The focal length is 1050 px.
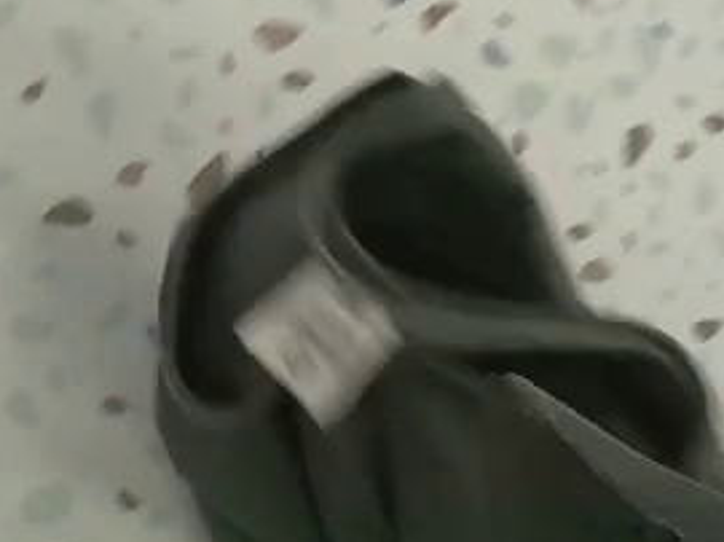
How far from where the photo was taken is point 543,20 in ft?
1.65

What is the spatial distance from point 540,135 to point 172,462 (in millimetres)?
230

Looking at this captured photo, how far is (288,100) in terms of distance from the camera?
1.418 ft

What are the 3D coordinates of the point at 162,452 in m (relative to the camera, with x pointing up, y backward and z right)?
(-0.069, -0.395, -0.076)

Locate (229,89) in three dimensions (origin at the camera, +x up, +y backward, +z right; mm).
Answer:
(73, -419, -54)

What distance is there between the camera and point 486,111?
1.582 feet

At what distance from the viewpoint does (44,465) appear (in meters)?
0.37

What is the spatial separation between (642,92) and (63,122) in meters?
0.29

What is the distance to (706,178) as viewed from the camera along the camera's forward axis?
0.55m

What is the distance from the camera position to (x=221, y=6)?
1.376 ft

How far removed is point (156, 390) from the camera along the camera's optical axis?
0.40 m

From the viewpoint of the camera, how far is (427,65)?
1.537ft

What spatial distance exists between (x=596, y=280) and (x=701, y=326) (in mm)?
70

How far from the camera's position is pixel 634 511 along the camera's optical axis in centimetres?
9.7

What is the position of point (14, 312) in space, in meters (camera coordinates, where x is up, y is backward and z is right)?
(-0.015, -0.371, -0.126)

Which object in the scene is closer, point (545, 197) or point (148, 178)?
point (148, 178)

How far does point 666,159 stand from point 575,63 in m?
0.07

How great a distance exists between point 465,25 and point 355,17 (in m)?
0.06

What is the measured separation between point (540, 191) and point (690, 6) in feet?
0.48
